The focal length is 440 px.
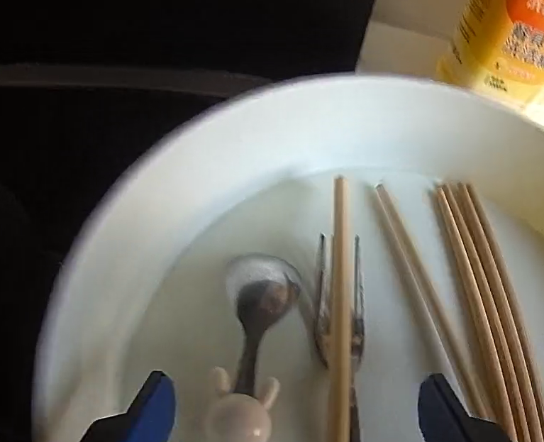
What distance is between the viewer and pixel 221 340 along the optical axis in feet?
0.56

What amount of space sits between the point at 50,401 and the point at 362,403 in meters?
0.12

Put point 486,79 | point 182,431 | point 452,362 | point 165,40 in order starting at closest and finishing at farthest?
point 182,431, point 452,362, point 486,79, point 165,40

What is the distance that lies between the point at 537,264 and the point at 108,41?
0.32 metres

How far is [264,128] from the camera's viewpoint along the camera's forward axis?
189mm

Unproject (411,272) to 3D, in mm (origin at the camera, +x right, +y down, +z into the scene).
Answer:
(66, 24, 198)

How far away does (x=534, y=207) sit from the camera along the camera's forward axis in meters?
0.22

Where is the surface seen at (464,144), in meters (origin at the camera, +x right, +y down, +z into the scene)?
(0.102, -0.043, 0.216)

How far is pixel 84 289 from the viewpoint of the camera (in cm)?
12.8

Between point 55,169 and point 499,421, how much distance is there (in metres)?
0.28

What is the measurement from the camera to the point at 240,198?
209mm

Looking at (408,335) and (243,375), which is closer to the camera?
(243,375)

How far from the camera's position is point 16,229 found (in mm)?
171

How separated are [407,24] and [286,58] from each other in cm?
12.0

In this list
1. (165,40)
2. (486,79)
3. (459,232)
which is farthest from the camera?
(165,40)

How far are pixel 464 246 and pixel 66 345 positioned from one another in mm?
187

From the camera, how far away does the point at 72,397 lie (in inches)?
4.49

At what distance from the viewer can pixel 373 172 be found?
0.755 feet

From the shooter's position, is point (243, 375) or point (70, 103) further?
point (70, 103)

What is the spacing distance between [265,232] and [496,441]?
144 mm

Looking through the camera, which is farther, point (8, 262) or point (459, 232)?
point (459, 232)

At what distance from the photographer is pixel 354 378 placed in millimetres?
166

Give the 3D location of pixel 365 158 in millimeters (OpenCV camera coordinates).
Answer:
(49, -34, 227)
